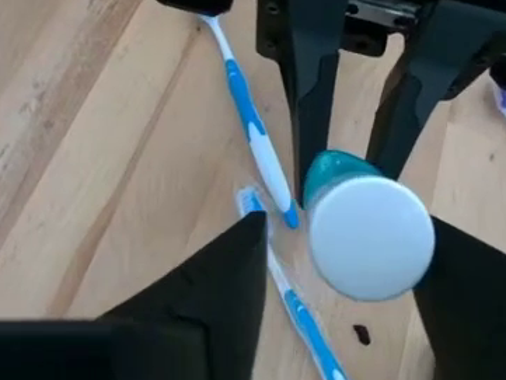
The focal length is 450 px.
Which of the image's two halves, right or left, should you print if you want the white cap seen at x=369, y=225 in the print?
Right.
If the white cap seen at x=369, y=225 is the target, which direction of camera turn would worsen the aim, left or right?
Left.
